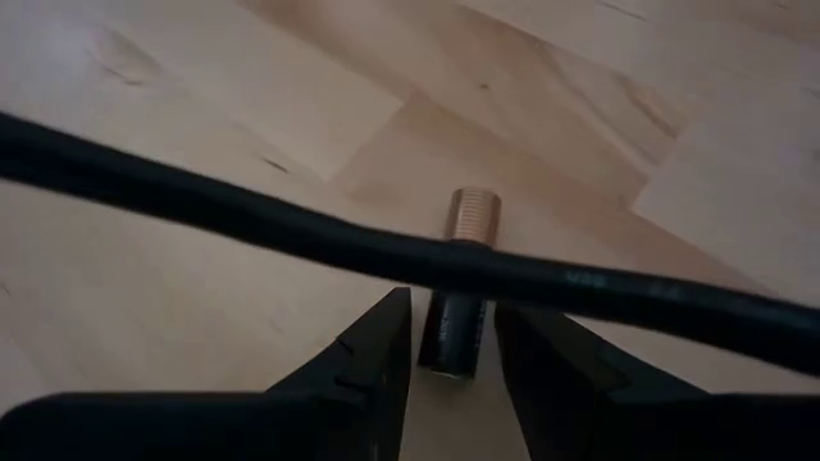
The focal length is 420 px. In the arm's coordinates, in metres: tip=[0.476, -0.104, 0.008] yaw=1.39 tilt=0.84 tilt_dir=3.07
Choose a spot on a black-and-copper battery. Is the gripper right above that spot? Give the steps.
Black-and-copper battery: pixel (454, 327)
Going straight down, the gripper lands at: (451, 306)
Gap right in the image ~ 0.001 m
Gap up in the image ~ -0.007 m
Image right, in the arm's axes = (cos(yaw), sin(yaw)) = (cos(1.39), sin(1.39)) = (0.180, 0.984)
Image up, in the arm's axes = (-sin(yaw), cos(yaw)) = (-0.984, 0.180)
Move = gap right * image right + gap up * image up = 0.001 * (0.180, 0.984) + (-0.007) * (-0.984, 0.180) = (0.007, 0.000) m
New position = tip + move = (0.476, -0.104) + (0.007, 0.000) = (0.483, -0.104) m
Distance to move = sqrt(0.007**2 + 0.000**2) = 0.007 m
Lined up (within 0.02 m)? 0.007 < 0.02, so yes
